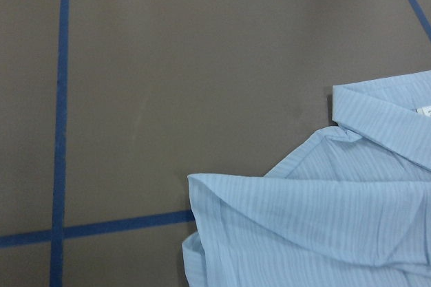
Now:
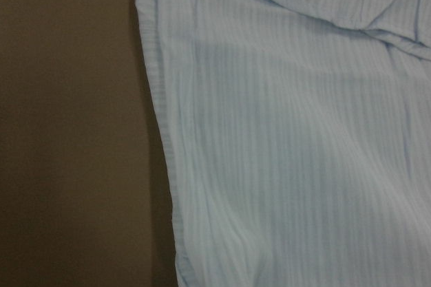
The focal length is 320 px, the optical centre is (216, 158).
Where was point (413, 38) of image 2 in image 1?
[425, 262]
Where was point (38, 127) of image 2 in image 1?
out of view
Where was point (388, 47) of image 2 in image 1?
[405, 274]
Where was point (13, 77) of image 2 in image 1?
out of view
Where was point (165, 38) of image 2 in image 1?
out of view
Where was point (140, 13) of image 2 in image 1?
[190, 276]
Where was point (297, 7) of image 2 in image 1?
[320, 247]
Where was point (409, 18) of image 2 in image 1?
[418, 242]
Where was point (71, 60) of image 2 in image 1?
out of view
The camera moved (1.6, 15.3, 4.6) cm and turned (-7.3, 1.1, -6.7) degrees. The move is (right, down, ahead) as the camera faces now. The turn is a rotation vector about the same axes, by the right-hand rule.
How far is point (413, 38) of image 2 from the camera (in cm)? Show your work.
Match in image 1: (425, 262)
Lens distortion: small
With the camera's turn undone = (425, 262) rotated by (7.3, -1.1, 6.7) degrees = (398, 240)
Disparity in y = 240 − 38 = 202 px
Pixels from centre = 240 − 158 = 82 px
Depth = (focal length × move down − pixels from centre × move ahead) ÷ disparity = (320 × 15.3 − 82 × 4.6) ÷ 202 = (4896 − 377.2) ÷ 202 = 4518.8 ÷ 202 = 22.4 cm
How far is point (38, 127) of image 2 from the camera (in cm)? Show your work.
Match in image 1: out of view, so can't triangulate
Depth by eye ≈ 18.7 cm
